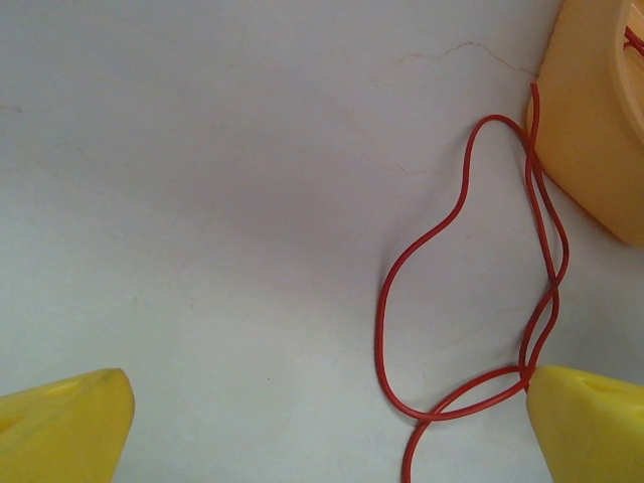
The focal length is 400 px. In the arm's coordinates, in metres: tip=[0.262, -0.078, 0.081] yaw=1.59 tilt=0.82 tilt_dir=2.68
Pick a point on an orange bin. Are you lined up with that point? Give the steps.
Orange bin: pixel (593, 132)
Spot straight below the gripper: (251, 372)
Offset right in the picture ≈ 0.165 m
Offset up in the picture ≈ 0.117 m
Picture right, in the arm's axes = (cos(yaw), sin(yaw)) = (cos(1.59), sin(1.59)) = (-0.019, 1.000)
Picture up, in the arm's axes = (-sin(yaw), cos(yaw)) = (-1.000, -0.019)
Move = offset right × picture right + offset up × picture up = 0.165 × (-0.019, 1.000) + 0.117 × (-1.000, -0.019) = (-0.120, 0.163) m
New position = tip + move = (0.262, -0.078) + (-0.120, 0.163) = (0.142, 0.085) m
Length of the move = √((-0.120)² + 0.163²) = 0.202 m
Lined up (within 0.02 m)? 0.202 ≥ 0.02, so no
